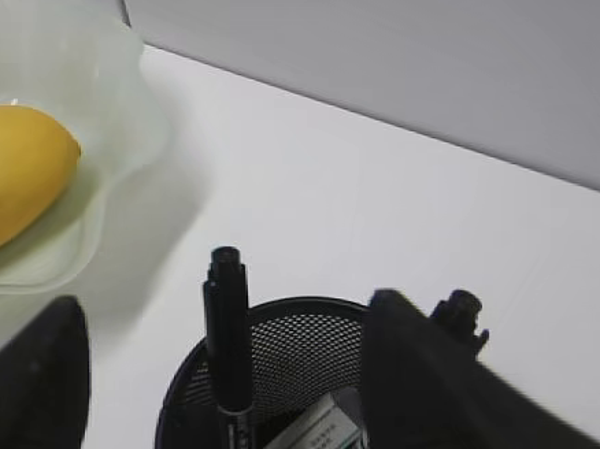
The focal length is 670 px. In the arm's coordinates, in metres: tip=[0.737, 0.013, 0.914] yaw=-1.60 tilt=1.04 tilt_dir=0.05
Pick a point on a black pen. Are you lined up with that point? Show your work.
Black pen: at (230, 381)
Spot straight below the gripper: (243, 407)
Error right in the image ≈ -0.002 m
Error up in the image ≈ 0.004 m
Image right, in the arm's axes = (cos(yaw), sin(yaw)) = (cos(-1.60), sin(-1.60)) = (-0.029, -1.000)
Image up, in the arm's axes = (-sin(yaw), cos(yaw)) = (1.000, -0.029)
Move = error right × image right + error up × image up = -0.002 × (-0.029, -1.000) + 0.004 × (1.000, -0.029) = (0.004, 0.002) m
Target = tip + move = (0.737, 0.013) + (0.004, 0.002) = (0.741, 0.015) m
Distance to move = √(0.004² + 0.002²) = 0.004 m
Lined up (within 0.02 m)? 0.004 < 0.02, so yes
